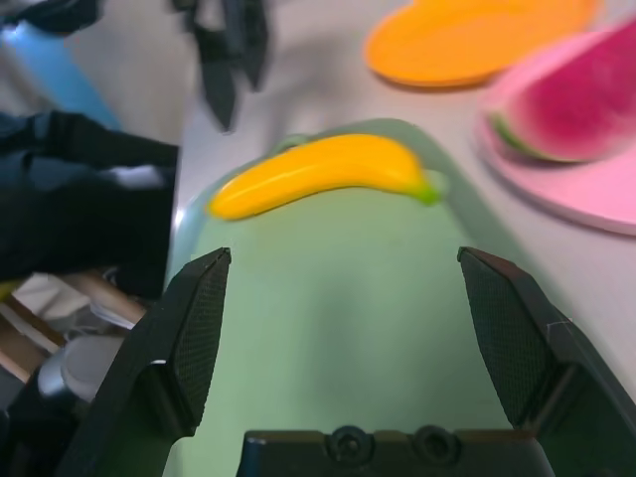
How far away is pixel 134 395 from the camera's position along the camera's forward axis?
0.073m

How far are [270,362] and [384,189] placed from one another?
135mm

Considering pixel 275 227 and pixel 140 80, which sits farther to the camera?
pixel 140 80

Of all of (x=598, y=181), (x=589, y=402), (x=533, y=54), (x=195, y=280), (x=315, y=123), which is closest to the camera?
(x=589, y=402)

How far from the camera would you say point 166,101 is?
3.805 ft

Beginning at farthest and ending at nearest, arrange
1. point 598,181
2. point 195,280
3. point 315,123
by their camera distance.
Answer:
point 315,123, point 598,181, point 195,280

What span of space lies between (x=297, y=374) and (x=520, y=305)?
13.7cm

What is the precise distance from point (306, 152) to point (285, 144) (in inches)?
2.98

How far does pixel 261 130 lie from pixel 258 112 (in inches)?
1.51

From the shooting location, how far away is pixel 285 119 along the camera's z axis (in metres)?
0.386

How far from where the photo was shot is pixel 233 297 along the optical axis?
0.254m

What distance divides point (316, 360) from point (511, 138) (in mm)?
156

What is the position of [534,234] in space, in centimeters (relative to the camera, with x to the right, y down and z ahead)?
(11.9, -0.2, 20.9)

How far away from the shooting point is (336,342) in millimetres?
207

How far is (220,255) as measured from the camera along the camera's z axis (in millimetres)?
119

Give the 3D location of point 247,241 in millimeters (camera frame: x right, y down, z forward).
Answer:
(-47, 3, 286)

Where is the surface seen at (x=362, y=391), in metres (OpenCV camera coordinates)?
(0.023, 0.072, 0.184)

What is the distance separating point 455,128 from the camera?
0.962ft

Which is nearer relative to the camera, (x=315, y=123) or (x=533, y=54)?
(x=533, y=54)

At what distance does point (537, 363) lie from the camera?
0.080 meters

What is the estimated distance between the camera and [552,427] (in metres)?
0.078

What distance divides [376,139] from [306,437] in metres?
0.235

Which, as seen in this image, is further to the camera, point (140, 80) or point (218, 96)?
point (140, 80)
